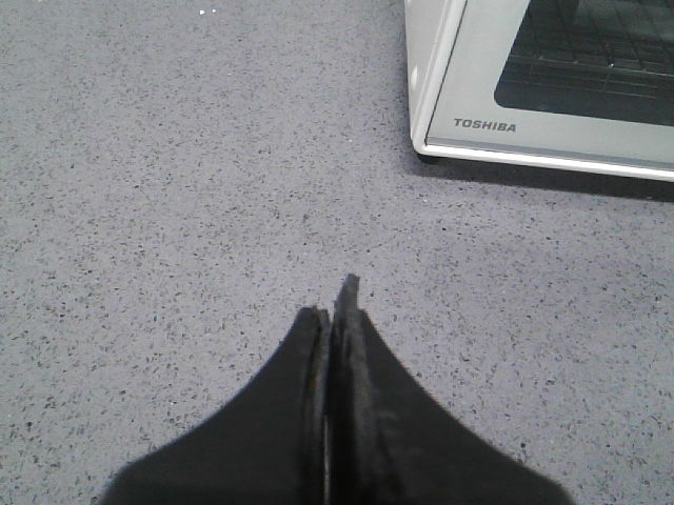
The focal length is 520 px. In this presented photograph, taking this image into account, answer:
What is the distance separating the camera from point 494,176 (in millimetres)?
387

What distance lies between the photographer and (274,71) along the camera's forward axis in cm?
45.1

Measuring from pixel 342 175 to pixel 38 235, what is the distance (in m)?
0.199

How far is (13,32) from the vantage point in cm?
45.3

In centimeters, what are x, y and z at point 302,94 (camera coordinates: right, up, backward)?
(-2.9, 11.3, -43.2)

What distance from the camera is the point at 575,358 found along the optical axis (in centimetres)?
29.5

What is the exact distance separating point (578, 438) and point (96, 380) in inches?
9.73

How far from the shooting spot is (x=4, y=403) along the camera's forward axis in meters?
0.252

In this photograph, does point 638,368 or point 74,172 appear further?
point 74,172

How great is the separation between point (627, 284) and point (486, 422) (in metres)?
0.141

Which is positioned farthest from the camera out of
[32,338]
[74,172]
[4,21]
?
[4,21]

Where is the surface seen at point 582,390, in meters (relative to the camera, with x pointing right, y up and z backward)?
(0.133, -0.088, -0.283)

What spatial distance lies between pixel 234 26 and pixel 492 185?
0.939 ft

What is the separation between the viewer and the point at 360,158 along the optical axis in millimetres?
388

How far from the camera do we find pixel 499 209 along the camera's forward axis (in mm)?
366

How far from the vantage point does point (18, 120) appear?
38.1 centimetres

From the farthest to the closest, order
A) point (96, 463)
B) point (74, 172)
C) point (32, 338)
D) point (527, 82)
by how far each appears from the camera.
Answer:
1. point (74, 172)
2. point (527, 82)
3. point (32, 338)
4. point (96, 463)

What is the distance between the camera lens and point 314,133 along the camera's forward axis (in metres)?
0.402

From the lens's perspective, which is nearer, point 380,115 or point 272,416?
point 272,416

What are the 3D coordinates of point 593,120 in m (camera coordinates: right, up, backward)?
(0.162, 0.069, -0.329)

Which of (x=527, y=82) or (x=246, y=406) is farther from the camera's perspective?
(x=527, y=82)

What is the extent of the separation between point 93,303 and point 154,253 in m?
0.045

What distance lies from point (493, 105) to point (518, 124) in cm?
2.4
